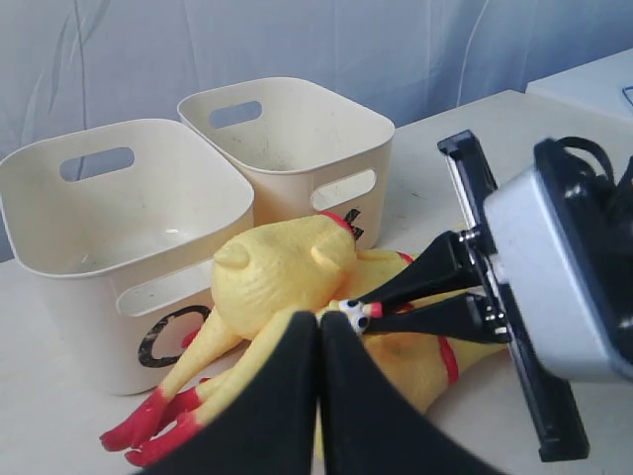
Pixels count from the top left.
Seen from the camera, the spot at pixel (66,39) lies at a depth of 24.5 inches.
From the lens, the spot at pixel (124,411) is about 15.7 inches away.
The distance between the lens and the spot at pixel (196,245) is 14.0 inches.
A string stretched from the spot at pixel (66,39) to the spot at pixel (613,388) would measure 27.7 inches.
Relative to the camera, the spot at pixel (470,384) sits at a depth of 16.3 inches.
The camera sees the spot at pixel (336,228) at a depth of 15.1 inches.
